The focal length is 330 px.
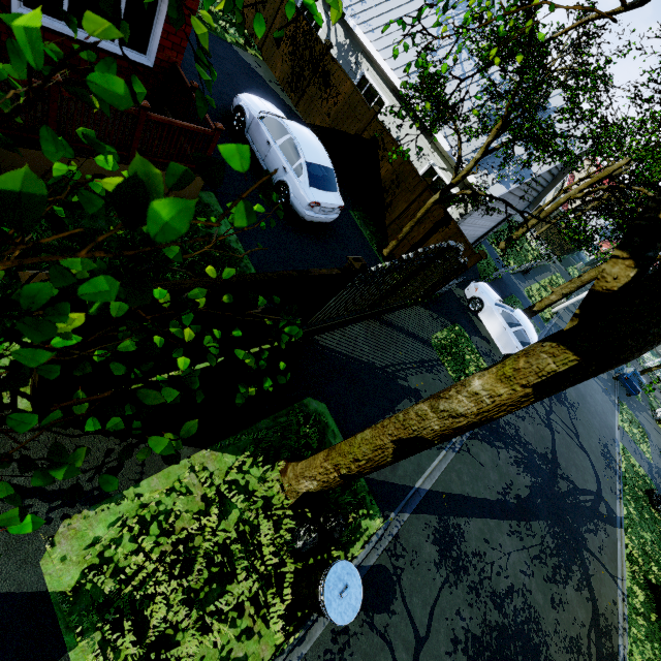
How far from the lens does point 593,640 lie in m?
8.35

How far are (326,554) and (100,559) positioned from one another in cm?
321

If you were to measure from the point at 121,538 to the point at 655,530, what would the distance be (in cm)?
2095

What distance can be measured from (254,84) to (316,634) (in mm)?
15888

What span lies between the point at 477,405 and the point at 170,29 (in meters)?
8.08

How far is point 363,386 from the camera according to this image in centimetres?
779

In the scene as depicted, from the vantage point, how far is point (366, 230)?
11.9m

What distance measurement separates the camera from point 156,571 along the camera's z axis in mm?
3928

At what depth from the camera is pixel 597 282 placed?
8.49 ft

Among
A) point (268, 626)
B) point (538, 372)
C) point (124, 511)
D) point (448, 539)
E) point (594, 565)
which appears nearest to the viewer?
point (538, 372)

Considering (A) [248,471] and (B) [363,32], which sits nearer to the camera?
(A) [248,471]

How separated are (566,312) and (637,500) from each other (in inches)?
678

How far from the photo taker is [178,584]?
4.03 m

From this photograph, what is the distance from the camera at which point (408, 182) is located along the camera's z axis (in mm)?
11312

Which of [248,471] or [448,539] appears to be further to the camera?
[448,539]

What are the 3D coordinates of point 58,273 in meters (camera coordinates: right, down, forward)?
(-0.53, -0.11, 0.64)

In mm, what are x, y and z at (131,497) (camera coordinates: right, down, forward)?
(-2472, 2074, 4109)

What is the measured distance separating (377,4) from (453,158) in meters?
7.40

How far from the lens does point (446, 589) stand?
6457 millimetres

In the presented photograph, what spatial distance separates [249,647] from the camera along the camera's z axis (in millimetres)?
4195

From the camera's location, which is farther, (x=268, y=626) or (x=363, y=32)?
(x=363, y=32)

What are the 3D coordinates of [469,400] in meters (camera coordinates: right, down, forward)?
(1.34, 0.67, 3.19)

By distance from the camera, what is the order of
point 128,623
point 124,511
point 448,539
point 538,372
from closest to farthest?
point 538,372 < point 128,623 < point 124,511 < point 448,539
